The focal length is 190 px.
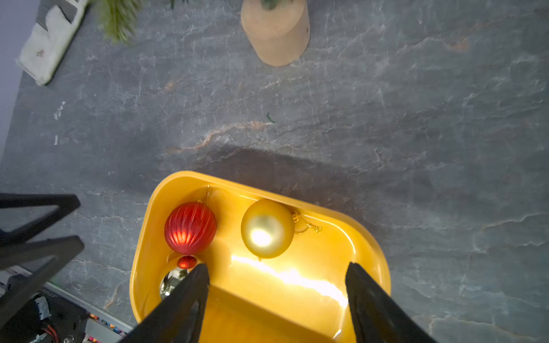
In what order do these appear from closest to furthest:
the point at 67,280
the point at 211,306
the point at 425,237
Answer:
the point at 425,237 → the point at 211,306 → the point at 67,280

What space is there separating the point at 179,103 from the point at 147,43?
0.134 metres

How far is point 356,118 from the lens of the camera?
228 mm

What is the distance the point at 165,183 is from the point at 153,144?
0.126m

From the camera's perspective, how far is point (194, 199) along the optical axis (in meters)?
0.257

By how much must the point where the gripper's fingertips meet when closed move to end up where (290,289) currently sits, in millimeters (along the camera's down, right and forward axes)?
(83, 17, 129)

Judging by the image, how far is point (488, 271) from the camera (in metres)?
0.183

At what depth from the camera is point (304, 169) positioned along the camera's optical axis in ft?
0.779

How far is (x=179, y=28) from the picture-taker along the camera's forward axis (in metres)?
0.316

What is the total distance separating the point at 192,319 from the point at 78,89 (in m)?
0.486

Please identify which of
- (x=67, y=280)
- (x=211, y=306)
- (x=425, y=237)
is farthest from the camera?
(x=67, y=280)

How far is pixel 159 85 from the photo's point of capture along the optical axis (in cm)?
31.4

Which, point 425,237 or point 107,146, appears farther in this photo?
point 107,146

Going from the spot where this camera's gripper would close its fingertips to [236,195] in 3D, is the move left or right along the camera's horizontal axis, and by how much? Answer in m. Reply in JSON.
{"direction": "left", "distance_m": 0.052}

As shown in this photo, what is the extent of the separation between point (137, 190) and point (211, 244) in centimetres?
15.4

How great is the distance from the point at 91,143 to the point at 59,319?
0.266 metres

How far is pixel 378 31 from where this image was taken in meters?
0.233

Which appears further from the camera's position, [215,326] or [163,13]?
[163,13]

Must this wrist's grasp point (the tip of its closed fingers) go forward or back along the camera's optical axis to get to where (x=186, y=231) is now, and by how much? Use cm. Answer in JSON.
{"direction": "forward", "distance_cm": 11.6}

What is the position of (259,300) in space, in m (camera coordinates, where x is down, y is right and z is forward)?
(0.151, -0.020, 0.232)

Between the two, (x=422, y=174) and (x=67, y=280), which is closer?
(x=422, y=174)

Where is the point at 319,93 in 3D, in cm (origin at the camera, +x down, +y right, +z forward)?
(-8.7, 5.5, 24.3)

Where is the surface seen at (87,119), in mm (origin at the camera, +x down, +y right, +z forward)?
(-80, -344, 351)

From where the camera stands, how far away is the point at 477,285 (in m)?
0.184

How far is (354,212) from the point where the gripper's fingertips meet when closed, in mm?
151

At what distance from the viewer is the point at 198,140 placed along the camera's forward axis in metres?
0.283

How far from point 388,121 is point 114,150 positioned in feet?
1.367
